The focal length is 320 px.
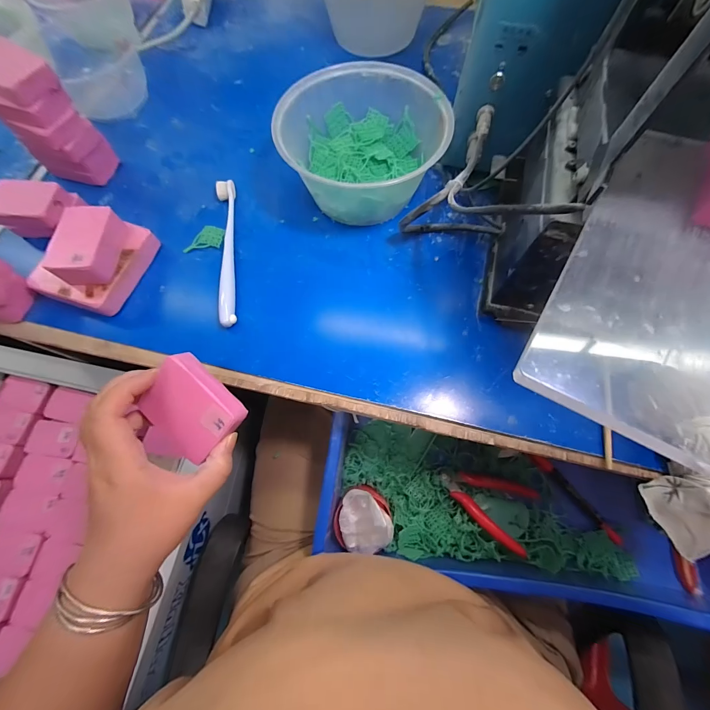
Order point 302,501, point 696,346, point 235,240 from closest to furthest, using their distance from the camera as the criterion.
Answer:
point 696,346 < point 235,240 < point 302,501

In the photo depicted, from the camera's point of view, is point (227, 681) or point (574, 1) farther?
point (574, 1)

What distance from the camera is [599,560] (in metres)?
0.35

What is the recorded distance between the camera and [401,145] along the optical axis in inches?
13.93

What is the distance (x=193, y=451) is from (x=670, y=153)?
1.142ft

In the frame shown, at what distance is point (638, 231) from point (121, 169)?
51.2cm

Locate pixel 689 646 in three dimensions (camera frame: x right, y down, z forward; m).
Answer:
(0.738, 0.644, 0.697)

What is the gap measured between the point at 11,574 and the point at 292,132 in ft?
2.02

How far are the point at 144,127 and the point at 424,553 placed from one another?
2.071 ft

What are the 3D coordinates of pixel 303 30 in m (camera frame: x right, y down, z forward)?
(-0.075, -0.472, 0.460)

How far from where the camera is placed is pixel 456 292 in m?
0.31

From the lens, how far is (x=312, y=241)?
349 millimetres

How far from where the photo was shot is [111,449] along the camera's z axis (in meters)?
0.20

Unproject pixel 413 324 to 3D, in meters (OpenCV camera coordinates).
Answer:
(0.057, -0.030, 0.309)

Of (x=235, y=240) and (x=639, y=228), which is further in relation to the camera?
(x=235, y=240)

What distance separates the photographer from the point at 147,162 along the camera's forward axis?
0.39m

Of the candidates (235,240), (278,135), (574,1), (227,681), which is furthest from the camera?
(235,240)

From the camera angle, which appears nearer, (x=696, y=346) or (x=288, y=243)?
(x=696, y=346)

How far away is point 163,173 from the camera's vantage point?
383 mm

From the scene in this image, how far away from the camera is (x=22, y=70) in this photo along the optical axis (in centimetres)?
27.9

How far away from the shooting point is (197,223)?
35.8 cm

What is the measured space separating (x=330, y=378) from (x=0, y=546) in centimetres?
49.5

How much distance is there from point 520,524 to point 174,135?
0.64m
